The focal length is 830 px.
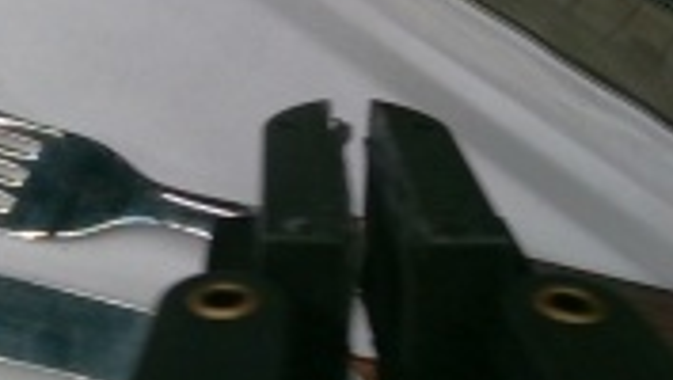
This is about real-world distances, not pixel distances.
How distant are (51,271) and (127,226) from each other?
0.02 m

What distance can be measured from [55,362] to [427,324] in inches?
3.74

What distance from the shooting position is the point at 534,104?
175mm

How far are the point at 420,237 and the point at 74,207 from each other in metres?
0.10

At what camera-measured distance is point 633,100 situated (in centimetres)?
17.4

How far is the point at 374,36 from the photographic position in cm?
18.2

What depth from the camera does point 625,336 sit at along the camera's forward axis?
6.8cm

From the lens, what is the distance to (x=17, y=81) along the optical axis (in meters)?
0.17

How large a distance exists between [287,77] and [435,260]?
0.355 feet

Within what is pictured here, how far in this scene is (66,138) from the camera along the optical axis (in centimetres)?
16.7

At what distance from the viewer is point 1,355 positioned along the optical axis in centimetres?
14.8

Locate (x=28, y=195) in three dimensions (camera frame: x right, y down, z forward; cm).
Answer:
(-6.2, 0.1, 16.2)

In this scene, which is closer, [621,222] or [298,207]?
[298,207]

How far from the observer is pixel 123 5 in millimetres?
184

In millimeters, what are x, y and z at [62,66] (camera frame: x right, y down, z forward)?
(-60, -27, 176)

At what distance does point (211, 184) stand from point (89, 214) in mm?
24

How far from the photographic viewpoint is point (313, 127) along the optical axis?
91mm

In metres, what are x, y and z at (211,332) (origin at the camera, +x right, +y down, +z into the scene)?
(-0.010, 0.011, 0.065)

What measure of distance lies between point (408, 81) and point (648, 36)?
4.7 centimetres

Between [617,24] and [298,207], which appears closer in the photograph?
[298,207]
